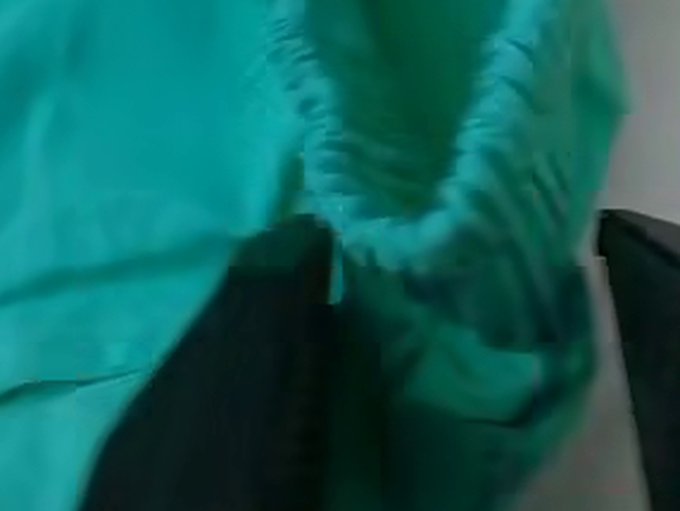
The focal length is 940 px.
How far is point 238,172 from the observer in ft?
0.41

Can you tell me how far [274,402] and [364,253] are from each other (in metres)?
0.01

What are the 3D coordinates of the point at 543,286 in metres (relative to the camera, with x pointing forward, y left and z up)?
(0.079, -0.017, -0.003)

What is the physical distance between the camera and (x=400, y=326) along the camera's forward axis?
0.08 m

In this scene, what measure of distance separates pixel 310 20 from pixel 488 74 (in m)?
0.02

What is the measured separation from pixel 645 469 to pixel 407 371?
2.2 cm

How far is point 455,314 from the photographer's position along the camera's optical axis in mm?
77

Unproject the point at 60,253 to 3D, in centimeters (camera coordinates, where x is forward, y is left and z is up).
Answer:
(13.1, 3.8, 0.0)

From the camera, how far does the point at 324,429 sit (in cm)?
7.1

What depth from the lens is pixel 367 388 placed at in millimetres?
84

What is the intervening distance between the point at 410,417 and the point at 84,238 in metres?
0.06

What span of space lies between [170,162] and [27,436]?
0.04 meters

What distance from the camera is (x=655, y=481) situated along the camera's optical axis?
0.08m

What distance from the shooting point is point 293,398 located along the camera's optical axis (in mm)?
68

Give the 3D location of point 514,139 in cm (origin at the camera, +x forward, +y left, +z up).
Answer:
(7.0, -1.3, 0.9)

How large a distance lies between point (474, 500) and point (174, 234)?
0.06 metres

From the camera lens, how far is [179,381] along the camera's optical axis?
70 millimetres

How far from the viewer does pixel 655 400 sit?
8.0cm
